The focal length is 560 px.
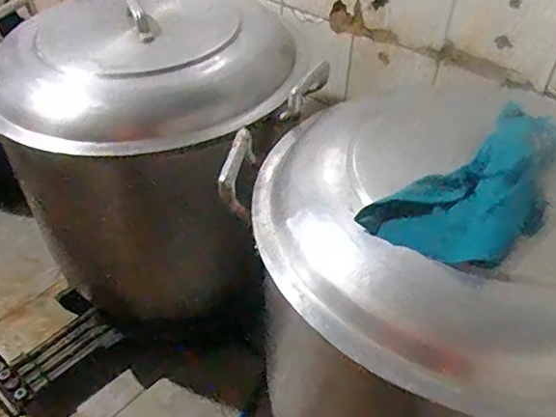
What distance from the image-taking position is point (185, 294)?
3.982 feet

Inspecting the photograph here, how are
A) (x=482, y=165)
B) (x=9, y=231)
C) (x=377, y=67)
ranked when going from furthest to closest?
(x=9, y=231) > (x=377, y=67) > (x=482, y=165)

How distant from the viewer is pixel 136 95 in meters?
0.833

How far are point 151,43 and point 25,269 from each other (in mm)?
763

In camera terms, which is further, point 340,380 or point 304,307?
point 340,380

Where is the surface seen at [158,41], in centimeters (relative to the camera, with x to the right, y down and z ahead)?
(-20.0, -28.1, 92.8)

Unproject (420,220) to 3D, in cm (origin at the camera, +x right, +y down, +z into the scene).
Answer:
(15.0, 1.3, 59.5)

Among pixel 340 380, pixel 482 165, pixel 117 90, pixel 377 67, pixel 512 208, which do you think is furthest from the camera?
pixel 377 67

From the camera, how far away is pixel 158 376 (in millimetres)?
1193

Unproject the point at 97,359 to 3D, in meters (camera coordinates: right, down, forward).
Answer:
(-0.383, 0.321, 1.174)

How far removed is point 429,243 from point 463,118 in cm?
56.8

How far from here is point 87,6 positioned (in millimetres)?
1046

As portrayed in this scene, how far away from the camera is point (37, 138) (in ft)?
2.635

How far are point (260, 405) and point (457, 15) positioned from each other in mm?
821

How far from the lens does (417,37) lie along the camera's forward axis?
108.5 cm

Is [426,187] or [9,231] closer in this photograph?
[426,187]

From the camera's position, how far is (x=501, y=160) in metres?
0.621

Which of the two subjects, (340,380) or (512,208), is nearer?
(512,208)

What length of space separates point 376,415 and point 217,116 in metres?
0.583

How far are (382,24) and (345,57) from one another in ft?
0.363

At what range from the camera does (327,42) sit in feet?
3.987

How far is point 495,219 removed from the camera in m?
0.582

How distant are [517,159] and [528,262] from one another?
11.9 centimetres
